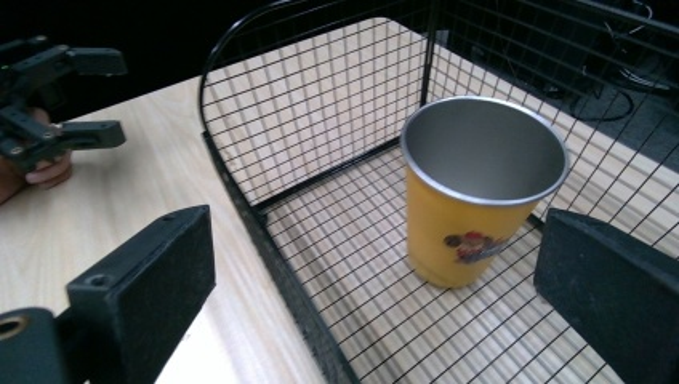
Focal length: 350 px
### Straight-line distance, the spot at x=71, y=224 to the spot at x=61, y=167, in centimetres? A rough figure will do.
7 cm

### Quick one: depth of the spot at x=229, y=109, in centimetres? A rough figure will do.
43 cm

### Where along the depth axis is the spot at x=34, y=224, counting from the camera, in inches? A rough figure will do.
13 in

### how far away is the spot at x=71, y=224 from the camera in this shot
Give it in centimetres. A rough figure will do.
32 cm

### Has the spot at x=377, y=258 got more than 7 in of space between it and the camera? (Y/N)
Y

